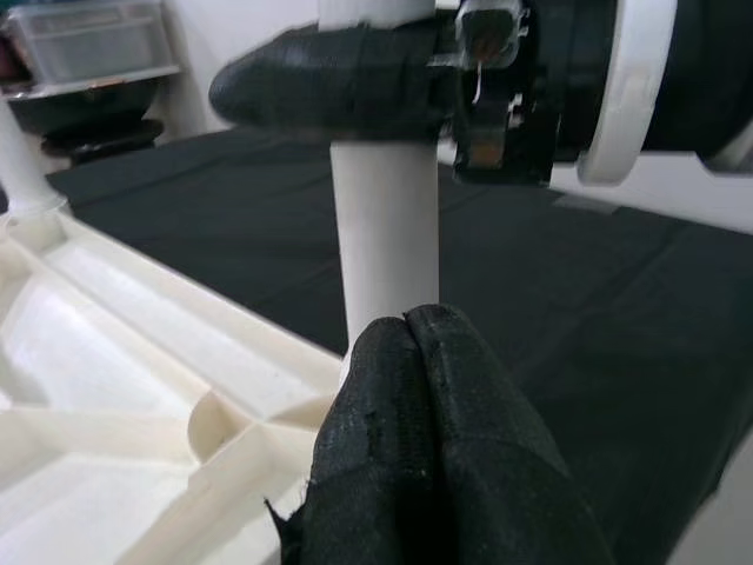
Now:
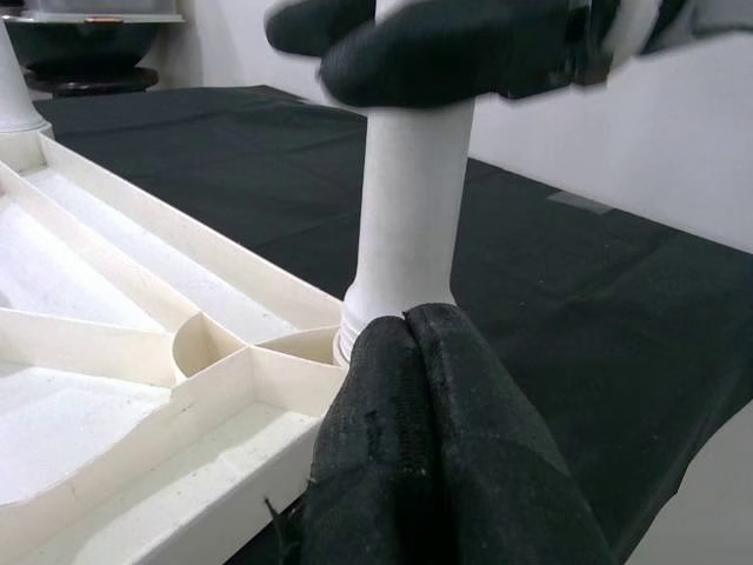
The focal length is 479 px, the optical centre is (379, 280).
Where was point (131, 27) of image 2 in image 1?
[132, 85]
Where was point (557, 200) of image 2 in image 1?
[561, 205]
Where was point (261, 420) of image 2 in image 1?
[284, 488]
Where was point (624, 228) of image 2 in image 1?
[634, 226]
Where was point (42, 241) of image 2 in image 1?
[68, 321]
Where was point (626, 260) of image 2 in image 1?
[638, 262]
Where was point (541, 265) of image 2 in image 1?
[551, 279]
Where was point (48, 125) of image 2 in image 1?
[64, 201]
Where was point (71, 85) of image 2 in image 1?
[85, 148]
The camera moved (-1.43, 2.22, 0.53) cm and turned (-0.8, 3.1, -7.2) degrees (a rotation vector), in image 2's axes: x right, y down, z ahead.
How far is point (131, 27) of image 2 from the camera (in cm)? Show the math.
Same point in image 1: (132, 85)
Lens distortion: small
With the camera's turn undone = (132, 85) rotated by (0.8, -3.1, 7.2) degrees = (125, 39)
Parallax in y = 39 − 27 = 12 px
Pixels from centre = 39 − 280 = -241 px
Depth = (focal length × move down − pixels from centre × move ahead) / parallax = (479 × 2.22 − (-241) × 0.53) / 12 = (1063.38 − (-127.73)) / 12 = 1191.11 / 12 = 99.3 cm
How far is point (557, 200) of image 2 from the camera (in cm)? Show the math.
Same point in image 1: (561, 205)
Lens distortion: small
With the camera's turn undone = (561, 205) rotated by (0.8, -3.1, 7.2) degrees = (540, 221)
Parallax in y = 221 − 200 = 21 px
Pixels from centre = 221 − 280 = -59 px
Depth = (focal length × move down − pixels from centre × move ahead) / parallax = (479 × 2.22 − (-59) × 0.53) / 21 = (1063.38 − (-31.27)) / 21 = 1094.65 / 21 = 52.1 cm
